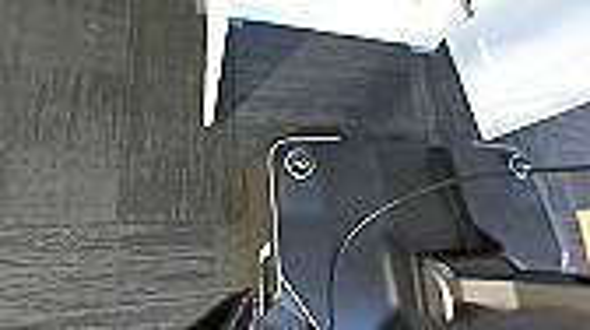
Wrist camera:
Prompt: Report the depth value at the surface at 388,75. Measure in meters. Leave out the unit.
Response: 1.053

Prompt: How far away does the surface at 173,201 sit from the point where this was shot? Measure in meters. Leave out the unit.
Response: 0.750

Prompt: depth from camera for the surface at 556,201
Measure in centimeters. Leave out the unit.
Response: 113.5

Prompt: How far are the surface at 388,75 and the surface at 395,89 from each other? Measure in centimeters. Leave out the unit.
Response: 5.4

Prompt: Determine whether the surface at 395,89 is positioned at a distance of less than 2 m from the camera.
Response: Yes.

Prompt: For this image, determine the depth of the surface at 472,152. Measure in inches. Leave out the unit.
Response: 28.2

